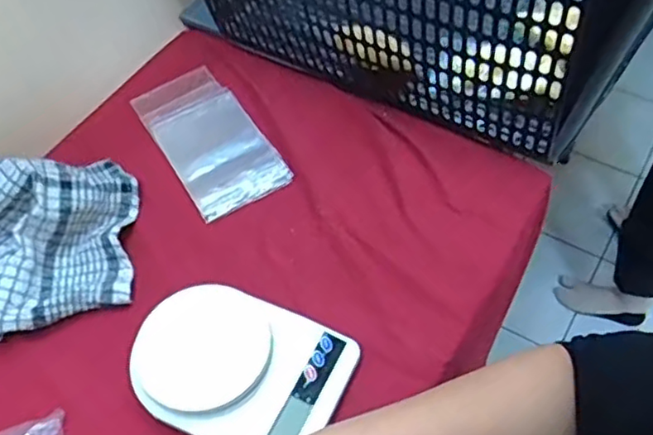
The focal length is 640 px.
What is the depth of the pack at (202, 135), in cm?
69.8
